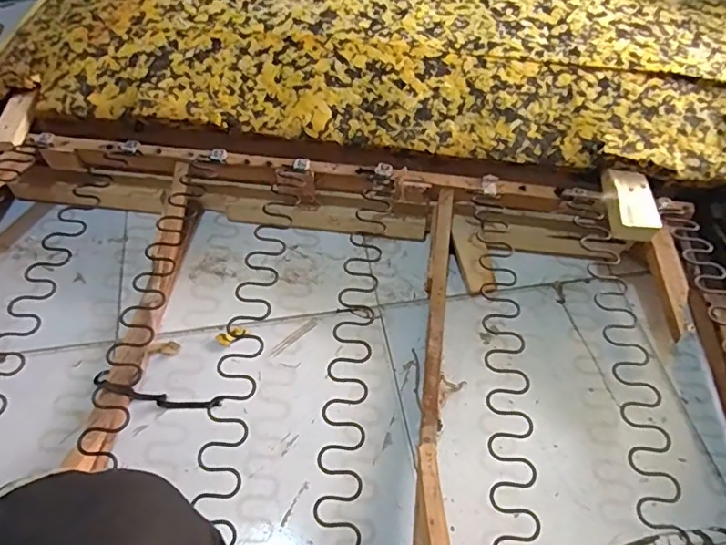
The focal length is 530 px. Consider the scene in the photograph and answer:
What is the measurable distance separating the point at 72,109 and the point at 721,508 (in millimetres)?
1091

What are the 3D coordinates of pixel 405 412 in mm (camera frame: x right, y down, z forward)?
(59, 194, 739)

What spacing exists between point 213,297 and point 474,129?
488 mm

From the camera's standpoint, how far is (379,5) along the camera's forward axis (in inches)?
38.03

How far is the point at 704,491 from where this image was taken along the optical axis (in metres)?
0.697

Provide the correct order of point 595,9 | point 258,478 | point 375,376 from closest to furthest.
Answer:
1. point 258,478
2. point 375,376
3. point 595,9

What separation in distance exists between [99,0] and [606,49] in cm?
90.7

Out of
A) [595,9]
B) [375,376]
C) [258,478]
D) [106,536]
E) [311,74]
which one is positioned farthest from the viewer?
[595,9]

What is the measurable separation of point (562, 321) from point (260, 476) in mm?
504

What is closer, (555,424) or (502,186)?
(555,424)

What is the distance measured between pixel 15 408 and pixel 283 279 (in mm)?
412

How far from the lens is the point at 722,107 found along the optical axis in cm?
86.8

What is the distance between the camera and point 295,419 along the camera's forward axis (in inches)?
28.64

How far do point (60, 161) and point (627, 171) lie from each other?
89.1 cm

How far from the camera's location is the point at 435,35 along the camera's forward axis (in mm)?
923

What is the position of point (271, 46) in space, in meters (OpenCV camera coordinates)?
(-0.153, -0.378, 0.888)

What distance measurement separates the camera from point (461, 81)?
0.870 m

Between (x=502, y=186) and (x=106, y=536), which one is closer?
(x=106, y=536)

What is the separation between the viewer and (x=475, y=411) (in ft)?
2.447

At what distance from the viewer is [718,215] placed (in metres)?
0.817

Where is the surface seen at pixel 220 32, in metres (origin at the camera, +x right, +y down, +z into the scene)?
(-0.244, -0.412, 0.907)

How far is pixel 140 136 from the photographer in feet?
2.751

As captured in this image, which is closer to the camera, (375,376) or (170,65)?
(375,376)
